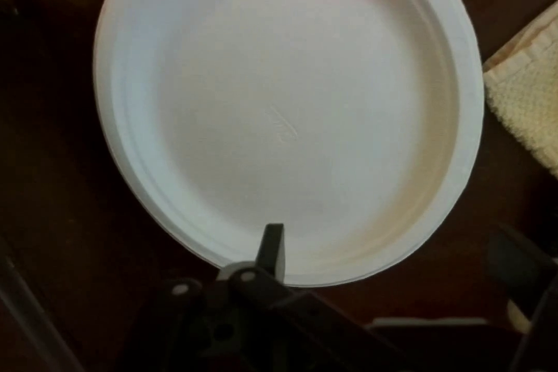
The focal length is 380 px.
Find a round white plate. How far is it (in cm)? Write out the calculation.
Pixel: (304, 130)
Opposite edges: (107, 143), (479, 143)
Apparent span = 479 − 107 = 372 px
Actual span ≈ 25.5 cm
Distance = focal length × actual span ÷ apparent span = 380 × 25.5 ÷ 372 = 26.0 cm
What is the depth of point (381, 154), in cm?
26.3
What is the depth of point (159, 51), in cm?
25.7
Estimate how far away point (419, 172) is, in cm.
26.0
